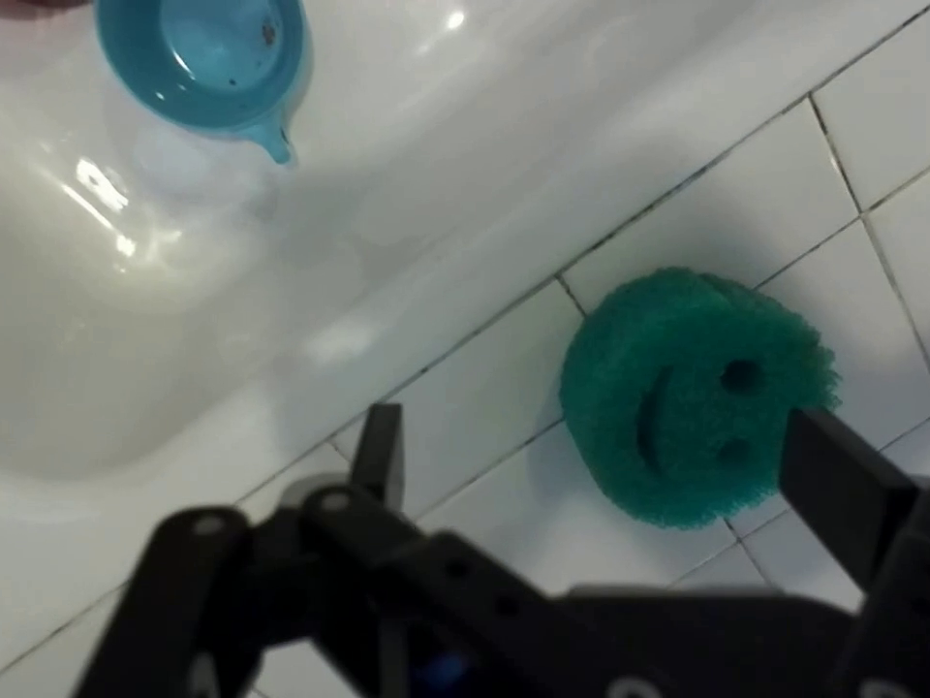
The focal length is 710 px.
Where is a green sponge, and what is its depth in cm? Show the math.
Position in the image: (697, 401)
Endpoints: (612, 502), (759, 292)
Span in pixels = √((759 - 612)² + (502 - 292)²) = 256 px
True span ≈ 9.3 cm
Depth = focal length × true span / span in pixels = 710 × 9.3 / 256 = 25.8 cm
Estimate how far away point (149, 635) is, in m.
0.09
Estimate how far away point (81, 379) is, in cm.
37.4
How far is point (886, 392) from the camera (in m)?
0.32
